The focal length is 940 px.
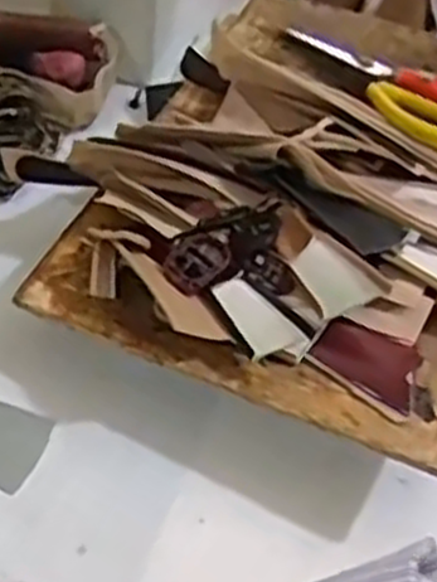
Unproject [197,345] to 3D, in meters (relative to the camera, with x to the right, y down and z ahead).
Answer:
(-0.012, 0.030, 0.517)

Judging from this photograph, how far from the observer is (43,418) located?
0.54 m

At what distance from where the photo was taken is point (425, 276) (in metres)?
0.54

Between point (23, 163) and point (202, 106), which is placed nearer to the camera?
point (23, 163)

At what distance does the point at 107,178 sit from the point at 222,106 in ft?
0.38

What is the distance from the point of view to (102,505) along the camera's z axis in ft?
1.68

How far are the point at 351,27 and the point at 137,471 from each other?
397mm

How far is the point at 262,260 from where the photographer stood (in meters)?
0.53

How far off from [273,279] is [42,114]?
0.796ft

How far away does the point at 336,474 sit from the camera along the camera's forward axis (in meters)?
0.54

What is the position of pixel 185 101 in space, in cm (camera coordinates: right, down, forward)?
(-2.4, -13.1, 67.7)

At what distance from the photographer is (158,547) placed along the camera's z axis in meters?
0.50

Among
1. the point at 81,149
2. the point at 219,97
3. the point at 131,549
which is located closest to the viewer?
the point at 131,549

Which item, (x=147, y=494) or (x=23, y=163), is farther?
(x=23, y=163)

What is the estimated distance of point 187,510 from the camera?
516 millimetres

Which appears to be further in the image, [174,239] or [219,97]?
[219,97]

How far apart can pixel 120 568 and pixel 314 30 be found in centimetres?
42.3

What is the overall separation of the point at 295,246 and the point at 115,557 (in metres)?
0.20

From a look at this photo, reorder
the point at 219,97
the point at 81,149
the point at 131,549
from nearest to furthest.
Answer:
1. the point at 131,549
2. the point at 81,149
3. the point at 219,97

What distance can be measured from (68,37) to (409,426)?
0.37 meters

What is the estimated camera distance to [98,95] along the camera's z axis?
0.68m

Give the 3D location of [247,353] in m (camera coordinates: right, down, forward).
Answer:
(0.015, 0.034, 0.508)

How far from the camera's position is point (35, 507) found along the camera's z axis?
508 millimetres
